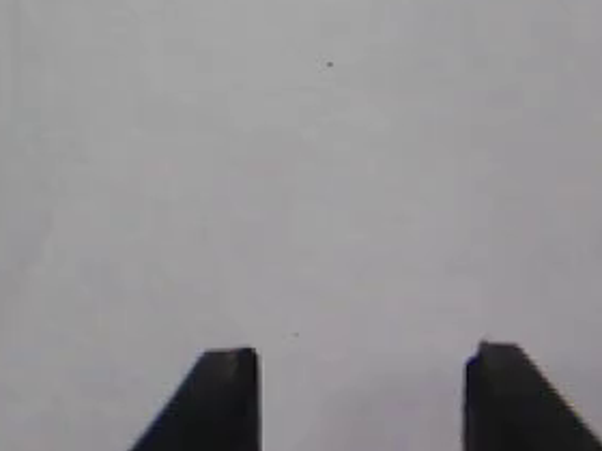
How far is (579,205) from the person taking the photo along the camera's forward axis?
26.5 centimetres

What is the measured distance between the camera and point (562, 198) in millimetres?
266

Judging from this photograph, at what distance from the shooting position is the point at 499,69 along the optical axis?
0.914 ft

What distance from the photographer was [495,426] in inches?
3.97

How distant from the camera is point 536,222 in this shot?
0.264 m

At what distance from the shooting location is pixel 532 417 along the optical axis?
0.326 ft

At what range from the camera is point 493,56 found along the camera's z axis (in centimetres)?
28.0
